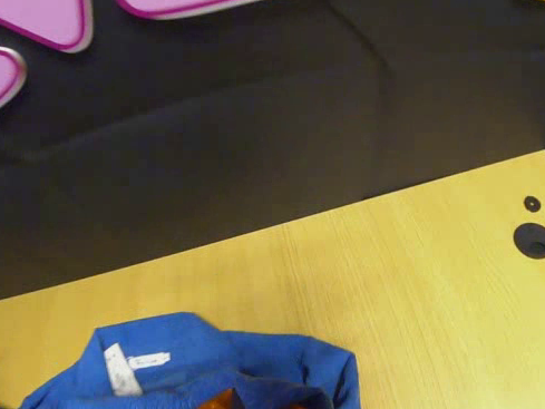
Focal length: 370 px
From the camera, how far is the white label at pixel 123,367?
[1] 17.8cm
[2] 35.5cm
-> 2
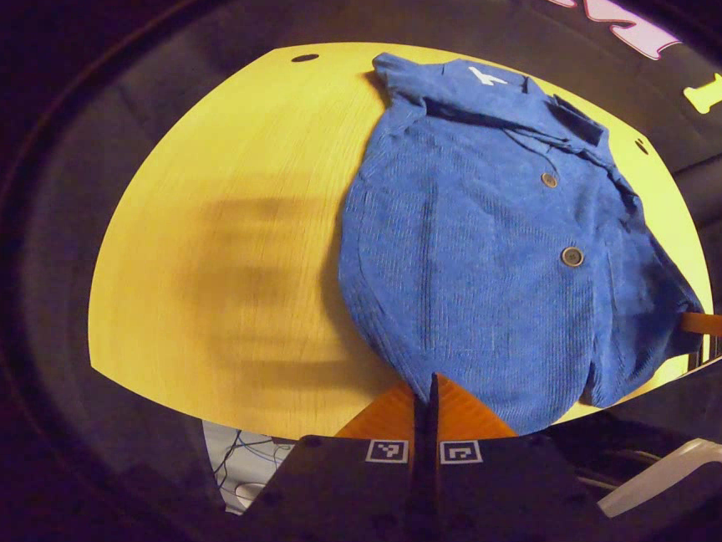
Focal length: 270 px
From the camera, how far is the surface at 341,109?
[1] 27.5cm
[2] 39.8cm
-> 1
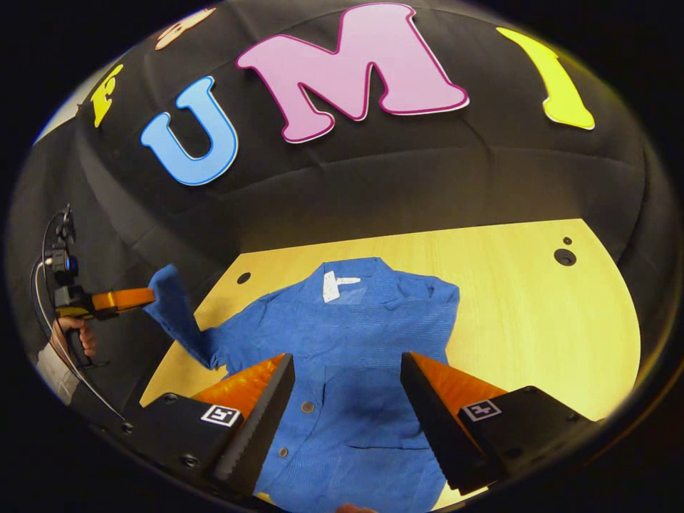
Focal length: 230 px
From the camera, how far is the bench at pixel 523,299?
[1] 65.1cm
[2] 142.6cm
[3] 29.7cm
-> 3
